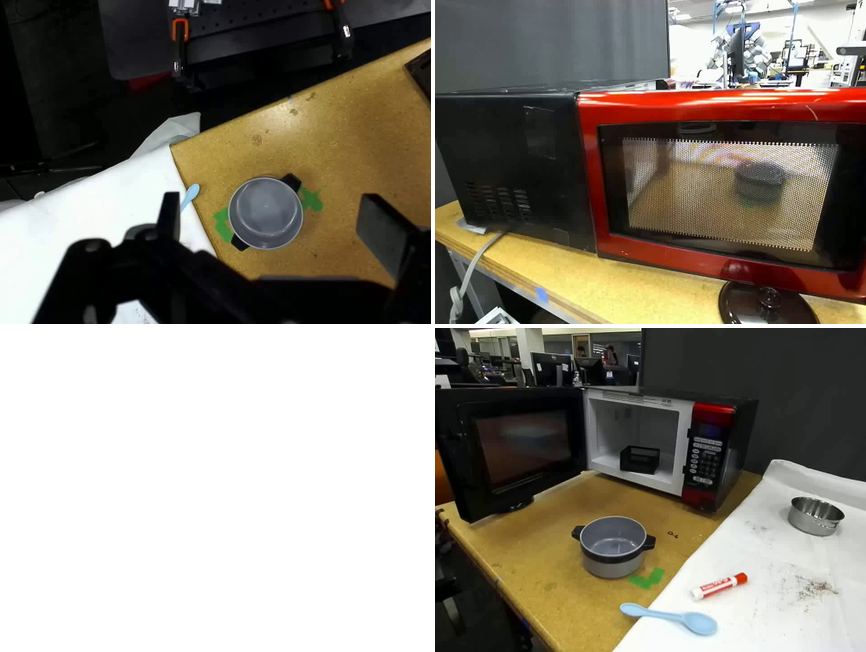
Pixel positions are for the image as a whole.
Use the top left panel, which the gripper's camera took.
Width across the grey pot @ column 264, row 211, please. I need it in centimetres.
13.1 centimetres.

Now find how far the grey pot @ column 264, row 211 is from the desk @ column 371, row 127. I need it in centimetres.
23.8 centimetres.

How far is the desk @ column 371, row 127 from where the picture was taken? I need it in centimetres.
56.4 centimetres.

